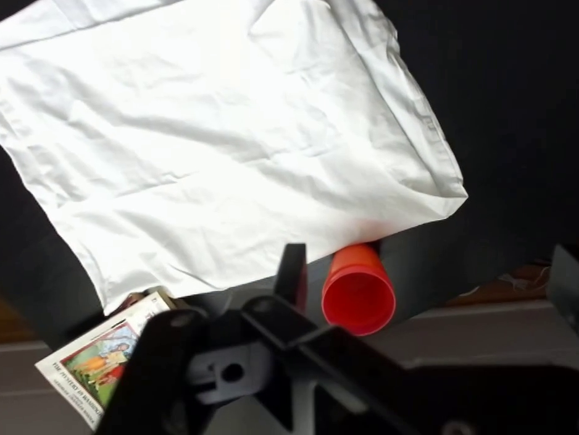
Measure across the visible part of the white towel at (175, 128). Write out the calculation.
Real size ~ 43.7 cm
Endpoints: (22, 179), (398, 55)
Size in the image = sqrt((398 - 22)**2 + (179 - 55)**2) = 396 px
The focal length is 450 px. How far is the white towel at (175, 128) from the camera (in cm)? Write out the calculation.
Depth = focal length * real size / size in the image = 450 * 43.7 / 396 = 49.7 cm
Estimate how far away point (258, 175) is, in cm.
51.1
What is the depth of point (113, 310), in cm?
55.3
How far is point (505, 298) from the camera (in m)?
1.093
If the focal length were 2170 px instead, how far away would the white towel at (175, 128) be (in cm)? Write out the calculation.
Depth = focal length * real size / size in the image = 2170 * 43.7 / 396 = 239.5 cm
